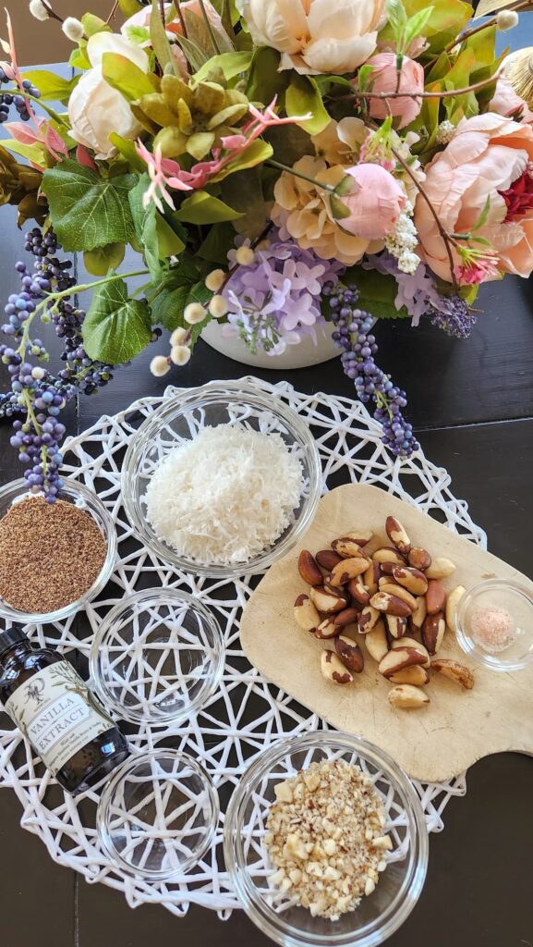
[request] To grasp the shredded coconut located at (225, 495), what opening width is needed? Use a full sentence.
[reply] Measured across, the shredded coconut located at (225, 495) comes to 0.117 metres.
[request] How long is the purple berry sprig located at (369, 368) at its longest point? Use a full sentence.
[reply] Tip to tip, the purple berry sprig located at (369, 368) measures about 0.122 metres.
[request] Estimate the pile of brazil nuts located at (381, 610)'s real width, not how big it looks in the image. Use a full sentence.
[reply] From the image, the width of the pile of brazil nuts located at (381, 610) is estimated at 0.123 metres.
